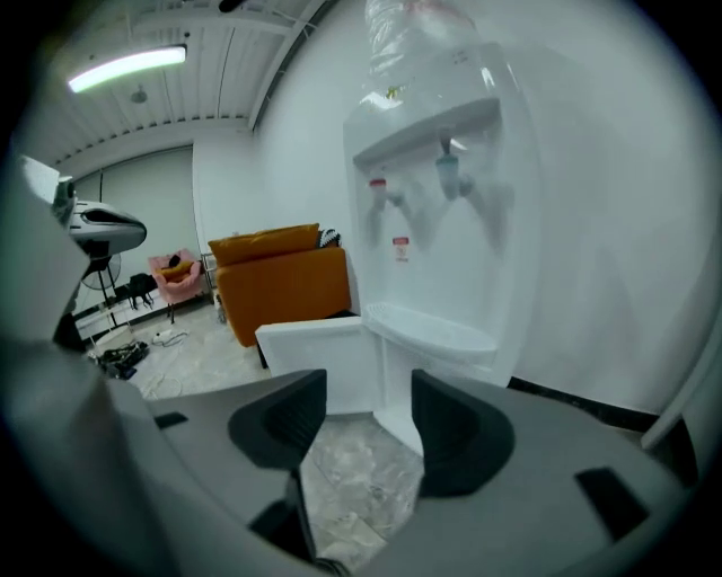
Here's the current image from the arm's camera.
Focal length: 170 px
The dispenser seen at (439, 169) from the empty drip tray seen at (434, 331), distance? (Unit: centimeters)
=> I get 21.0 cm.
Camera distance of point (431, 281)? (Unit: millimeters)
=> Maybe 255 mm.
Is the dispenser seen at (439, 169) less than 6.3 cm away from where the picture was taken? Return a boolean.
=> False
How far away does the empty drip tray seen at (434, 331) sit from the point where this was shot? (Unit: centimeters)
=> About 23.5 cm.
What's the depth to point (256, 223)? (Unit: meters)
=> Approximately 2.273 m.
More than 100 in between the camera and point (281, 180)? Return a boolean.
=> False
